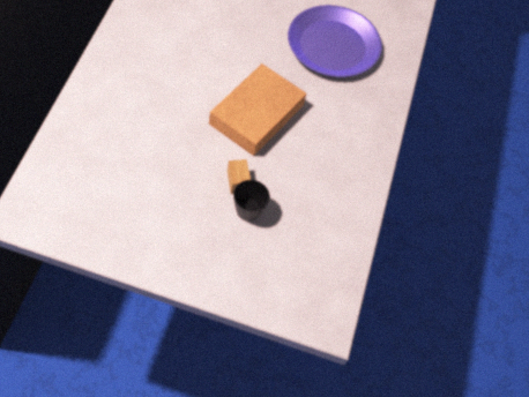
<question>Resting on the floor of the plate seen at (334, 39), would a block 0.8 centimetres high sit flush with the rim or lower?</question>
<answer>yes</answer>
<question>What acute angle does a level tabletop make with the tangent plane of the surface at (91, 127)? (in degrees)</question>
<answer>0°</answer>
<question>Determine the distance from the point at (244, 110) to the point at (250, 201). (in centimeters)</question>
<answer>16.5 centimetres</answer>
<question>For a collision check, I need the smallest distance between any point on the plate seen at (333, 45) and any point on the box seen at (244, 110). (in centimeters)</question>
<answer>6.4 centimetres</answer>
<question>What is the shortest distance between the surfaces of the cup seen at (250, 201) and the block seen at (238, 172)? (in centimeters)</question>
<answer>0.7 centimetres</answer>
